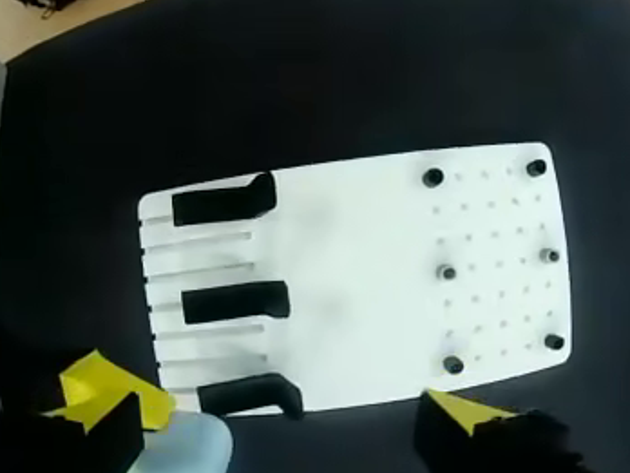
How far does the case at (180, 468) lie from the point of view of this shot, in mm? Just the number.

95

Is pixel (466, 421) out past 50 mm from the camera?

Yes

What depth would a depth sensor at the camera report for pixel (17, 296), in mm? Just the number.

253

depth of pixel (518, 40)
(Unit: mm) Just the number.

250

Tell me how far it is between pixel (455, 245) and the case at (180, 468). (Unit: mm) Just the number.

204

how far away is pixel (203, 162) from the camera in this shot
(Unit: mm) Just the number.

253

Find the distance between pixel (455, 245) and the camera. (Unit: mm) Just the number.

237

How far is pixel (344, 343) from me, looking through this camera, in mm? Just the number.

236

